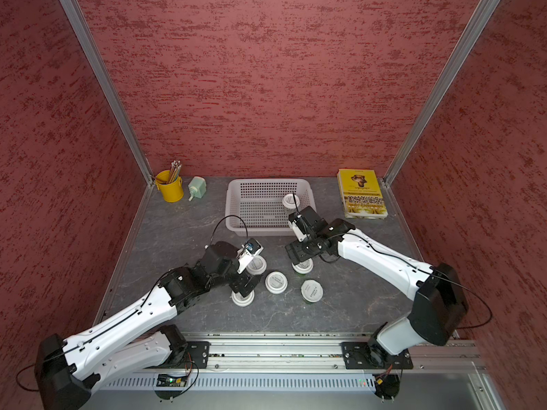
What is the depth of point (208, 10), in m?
0.733
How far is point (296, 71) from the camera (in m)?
0.866
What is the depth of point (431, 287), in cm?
43.4
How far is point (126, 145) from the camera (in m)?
1.065
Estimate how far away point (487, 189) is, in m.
0.736
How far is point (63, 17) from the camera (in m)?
0.720
